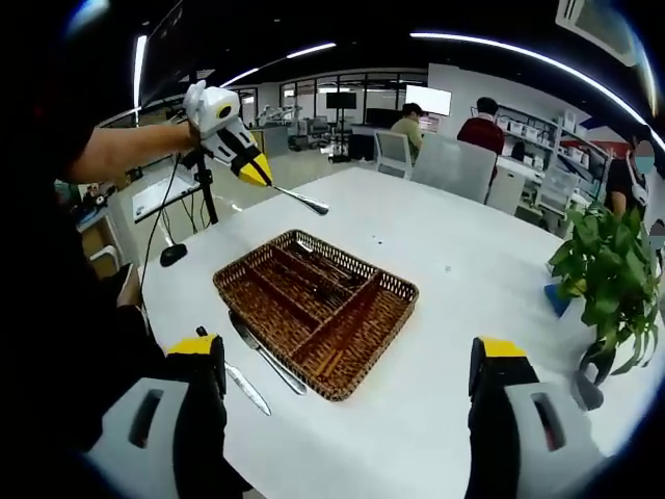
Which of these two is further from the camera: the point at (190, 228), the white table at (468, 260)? the point at (190, 228)
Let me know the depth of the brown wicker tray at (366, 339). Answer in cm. about 35.4 cm
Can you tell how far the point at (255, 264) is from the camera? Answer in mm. about 490 mm
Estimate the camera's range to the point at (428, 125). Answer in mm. about 2564 mm
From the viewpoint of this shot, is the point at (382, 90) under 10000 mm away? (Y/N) Y
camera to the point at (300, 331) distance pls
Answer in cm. about 36.4 cm
